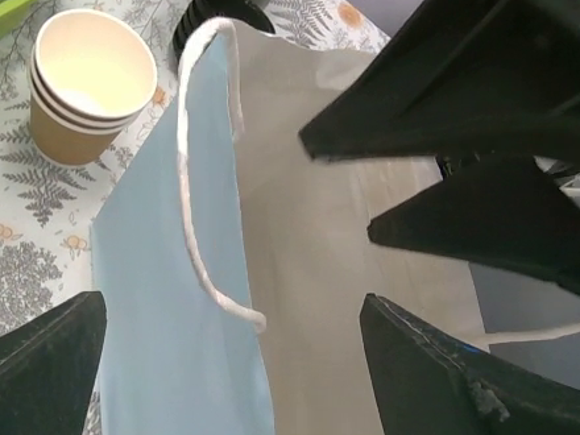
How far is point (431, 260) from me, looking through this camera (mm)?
~291 millimetres
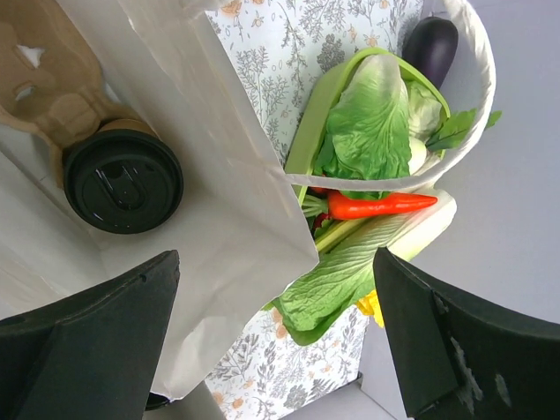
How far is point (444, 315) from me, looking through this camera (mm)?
~86 millimetres
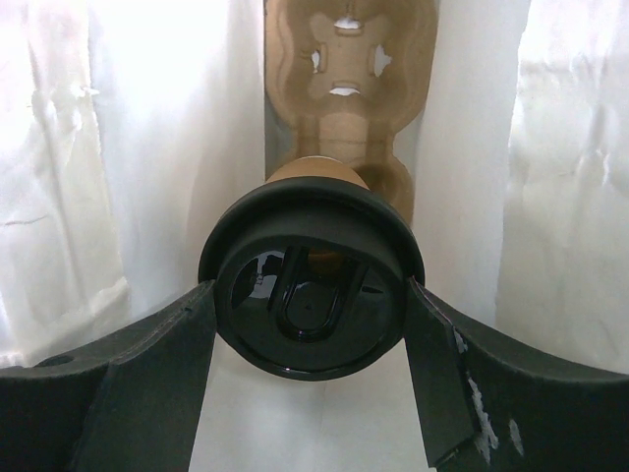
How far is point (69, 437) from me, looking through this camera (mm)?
~61 millimetres
